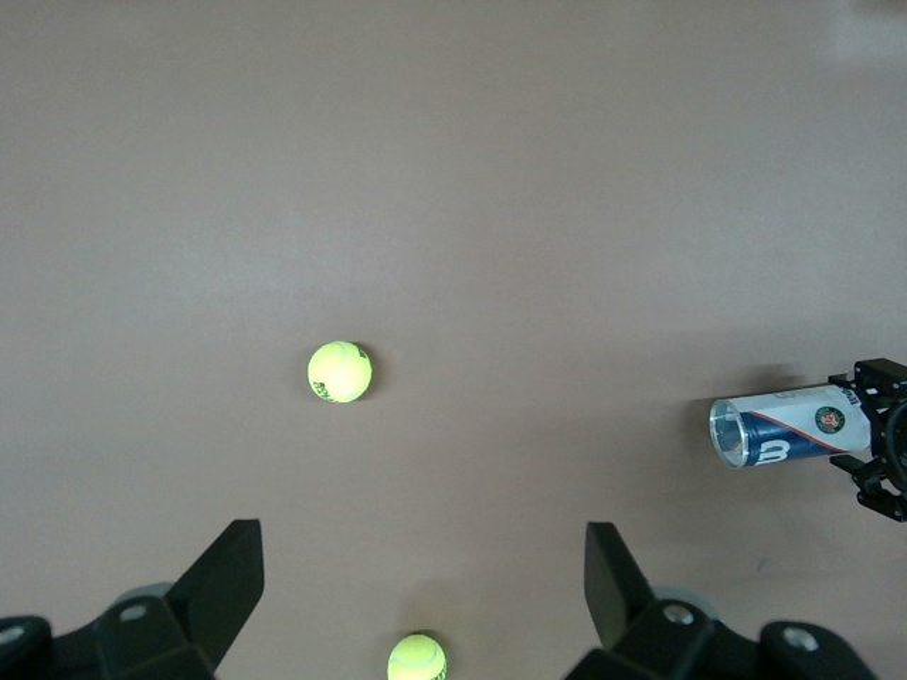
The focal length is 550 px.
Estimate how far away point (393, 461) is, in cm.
64.6
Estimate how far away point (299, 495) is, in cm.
65.1
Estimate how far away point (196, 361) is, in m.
0.640
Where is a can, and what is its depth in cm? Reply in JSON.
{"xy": [811, 421], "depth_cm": 54.1}
